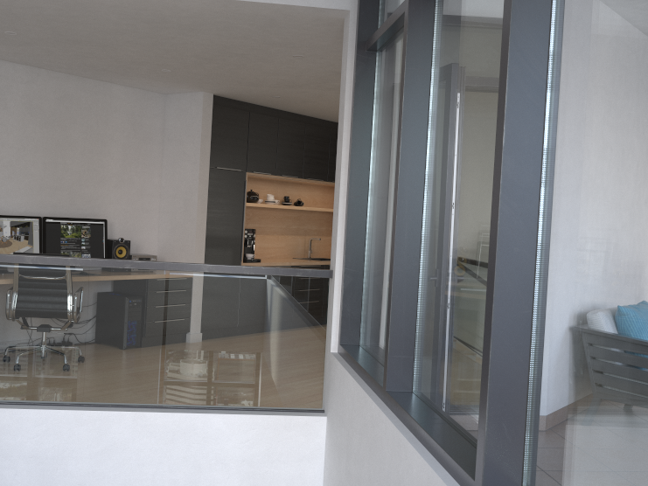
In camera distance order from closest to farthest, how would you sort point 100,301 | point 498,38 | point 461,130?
point 498,38, point 461,130, point 100,301

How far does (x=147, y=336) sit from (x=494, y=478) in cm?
289

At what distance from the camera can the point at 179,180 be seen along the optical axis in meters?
8.43

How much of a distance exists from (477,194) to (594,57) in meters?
0.89

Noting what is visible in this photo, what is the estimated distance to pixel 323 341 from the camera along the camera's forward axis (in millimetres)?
4887

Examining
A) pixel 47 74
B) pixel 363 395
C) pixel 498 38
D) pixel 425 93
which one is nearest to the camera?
pixel 498 38

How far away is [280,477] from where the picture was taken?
4776 mm

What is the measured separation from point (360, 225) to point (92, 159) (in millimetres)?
4133

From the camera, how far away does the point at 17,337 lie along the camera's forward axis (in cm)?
461

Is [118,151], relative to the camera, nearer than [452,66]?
No

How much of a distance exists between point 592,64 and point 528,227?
1.66 feet

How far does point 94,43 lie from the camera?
6.05m

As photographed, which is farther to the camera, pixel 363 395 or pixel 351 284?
pixel 351 284

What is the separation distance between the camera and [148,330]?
4720mm

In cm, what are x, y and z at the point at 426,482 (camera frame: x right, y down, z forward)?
(35, 83, 270)

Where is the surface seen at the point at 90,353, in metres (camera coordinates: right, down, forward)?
(-1.42, 0.67, 4.67)

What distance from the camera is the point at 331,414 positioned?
463 centimetres

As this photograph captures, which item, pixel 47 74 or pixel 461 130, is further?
pixel 47 74

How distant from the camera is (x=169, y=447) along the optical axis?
15.3 ft

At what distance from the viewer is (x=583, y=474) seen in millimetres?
1965

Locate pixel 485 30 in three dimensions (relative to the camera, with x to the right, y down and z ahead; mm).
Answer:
(587, -774, 2826)

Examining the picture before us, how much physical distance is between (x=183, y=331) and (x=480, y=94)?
8.61ft

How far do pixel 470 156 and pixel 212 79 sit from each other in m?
4.95
